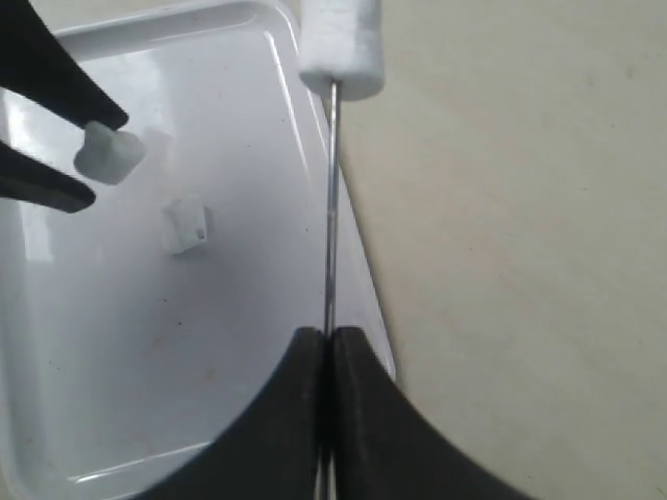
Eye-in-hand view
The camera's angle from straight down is 11 deg.
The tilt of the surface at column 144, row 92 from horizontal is 1 deg.
